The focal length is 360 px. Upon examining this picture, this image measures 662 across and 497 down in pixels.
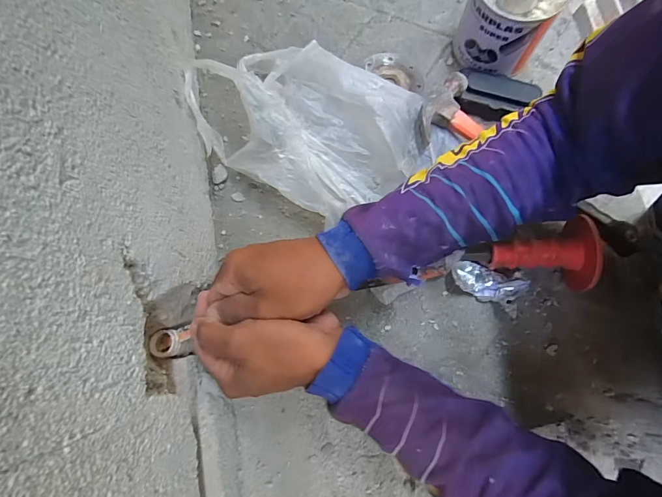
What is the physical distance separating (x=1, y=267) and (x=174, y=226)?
16.6 centimetres

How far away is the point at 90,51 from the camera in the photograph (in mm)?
209

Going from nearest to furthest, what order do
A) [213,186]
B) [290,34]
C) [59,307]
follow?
[59,307] → [213,186] → [290,34]

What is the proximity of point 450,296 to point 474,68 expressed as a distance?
28.2cm

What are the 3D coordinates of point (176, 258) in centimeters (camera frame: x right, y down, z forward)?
(-12.2, 0.8, 28.6)

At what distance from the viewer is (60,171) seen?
0.167 metres

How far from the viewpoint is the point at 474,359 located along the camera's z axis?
1.262 feet

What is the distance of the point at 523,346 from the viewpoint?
15.20 inches

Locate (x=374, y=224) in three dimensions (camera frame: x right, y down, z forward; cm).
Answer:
(3.3, -1.9, 27.5)

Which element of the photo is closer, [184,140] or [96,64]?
[96,64]

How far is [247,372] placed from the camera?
26.9 cm

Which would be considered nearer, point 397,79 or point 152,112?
point 152,112

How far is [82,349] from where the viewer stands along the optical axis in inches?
6.28

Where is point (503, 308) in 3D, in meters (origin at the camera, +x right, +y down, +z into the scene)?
(0.188, 0.065, 0.394)

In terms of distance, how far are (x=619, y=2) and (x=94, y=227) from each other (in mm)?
1697

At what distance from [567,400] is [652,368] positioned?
0.099 meters

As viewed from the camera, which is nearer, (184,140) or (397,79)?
(184,140)

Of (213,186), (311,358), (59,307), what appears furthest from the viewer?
(213,186)

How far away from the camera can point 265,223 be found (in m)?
0.422

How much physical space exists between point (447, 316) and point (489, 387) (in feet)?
0.273

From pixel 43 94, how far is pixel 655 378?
0.556 m

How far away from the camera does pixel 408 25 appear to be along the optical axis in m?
0.476

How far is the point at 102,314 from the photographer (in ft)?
0.583
